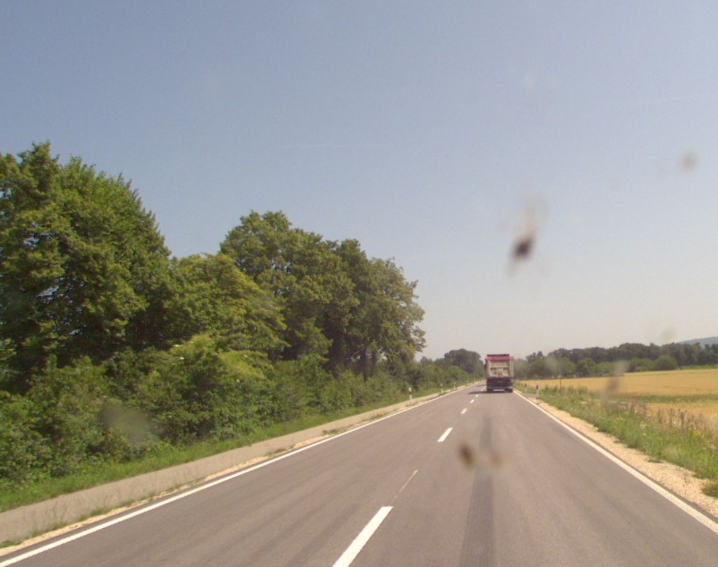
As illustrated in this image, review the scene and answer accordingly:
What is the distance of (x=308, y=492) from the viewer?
30.2ft

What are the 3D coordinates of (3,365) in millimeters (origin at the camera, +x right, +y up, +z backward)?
(-6454, -1616, -13605)

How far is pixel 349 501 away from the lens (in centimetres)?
816

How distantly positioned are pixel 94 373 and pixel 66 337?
5.59 meters

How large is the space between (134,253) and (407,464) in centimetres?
1871

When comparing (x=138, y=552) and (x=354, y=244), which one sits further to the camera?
(x=354, y=244)

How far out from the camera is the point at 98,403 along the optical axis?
58.1ft

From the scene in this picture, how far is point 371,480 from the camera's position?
32.4 feet

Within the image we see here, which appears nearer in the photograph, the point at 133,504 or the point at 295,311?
the point at 133,504

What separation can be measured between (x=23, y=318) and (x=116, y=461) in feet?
31.5

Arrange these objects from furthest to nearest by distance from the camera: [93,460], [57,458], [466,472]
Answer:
1. [93,460]
2. [57,458]
3. [466,472]

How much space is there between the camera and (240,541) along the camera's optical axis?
21.4 ft

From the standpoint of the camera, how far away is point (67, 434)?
47.5 feet

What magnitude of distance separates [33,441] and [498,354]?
188ft

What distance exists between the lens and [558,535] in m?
5.66

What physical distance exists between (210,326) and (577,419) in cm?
1428

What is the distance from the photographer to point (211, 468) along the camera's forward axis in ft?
49.9

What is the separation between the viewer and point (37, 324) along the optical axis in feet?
89.8

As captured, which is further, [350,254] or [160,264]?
[350,254]

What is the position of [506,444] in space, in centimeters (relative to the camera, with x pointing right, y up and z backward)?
(330, -352, -1382)

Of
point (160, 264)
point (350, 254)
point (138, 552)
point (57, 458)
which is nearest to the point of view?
point (138, 552)

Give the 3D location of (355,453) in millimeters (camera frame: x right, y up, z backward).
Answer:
(-13, -3640, -14018)

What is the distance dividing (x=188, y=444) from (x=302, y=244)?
26800mm
